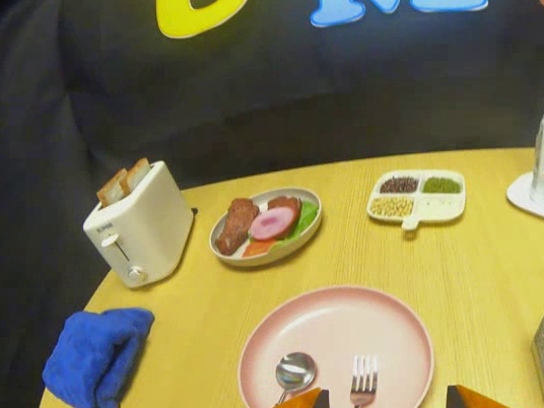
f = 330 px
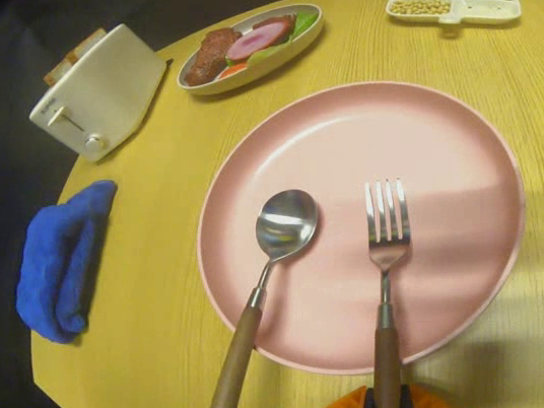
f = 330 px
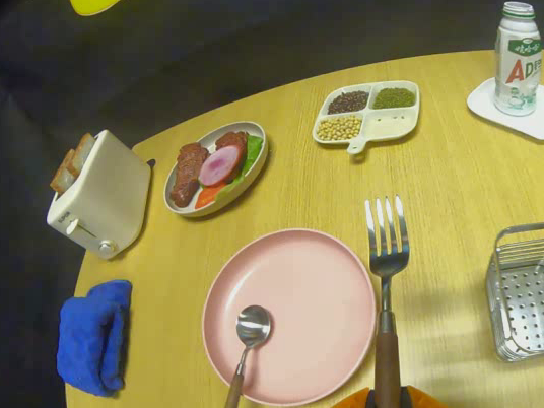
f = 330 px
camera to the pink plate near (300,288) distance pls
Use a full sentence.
The camera is separated from the pink plate near (300,288) by 32.5 centimeters.
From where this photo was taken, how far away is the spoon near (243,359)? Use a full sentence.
From the lens, the spoon near (243,359) is about 28.8 centimeters away.
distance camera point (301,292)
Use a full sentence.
Point (301,292) appears at a camera distance of 32.1 centimeters.
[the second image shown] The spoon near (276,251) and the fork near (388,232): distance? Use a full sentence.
Measured in 3D, the distance from the spoon near (276,251) to the fork near (388,232) is 6.4 centimeters.
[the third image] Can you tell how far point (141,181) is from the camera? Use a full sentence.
Relative to the camera, point (141,181) sits at a depth of 56.4 centimeters.
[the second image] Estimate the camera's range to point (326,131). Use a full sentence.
By my estimate, point (326,131) is 22.1 centimeters from the camera.
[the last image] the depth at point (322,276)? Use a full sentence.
In camera coordinates, point (322,276) has a depth of 32.1 centimeters.
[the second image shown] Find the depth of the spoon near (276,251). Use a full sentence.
The spoon near (276,251) appears at a camera distance of 18.5 centimeters.
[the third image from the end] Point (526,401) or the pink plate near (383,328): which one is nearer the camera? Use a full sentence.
Weighing point (526,401) against the pink plate near (383,328) for camera distance, the nearer is point (526,401).
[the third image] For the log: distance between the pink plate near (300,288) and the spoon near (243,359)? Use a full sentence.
The distance separating the pink plate near (300,288) and the spoon near (243,359) is roughly 10.4 centimeters.
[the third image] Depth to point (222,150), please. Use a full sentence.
Point (222,150) appears at a camera distance of 50.6 centimeters.
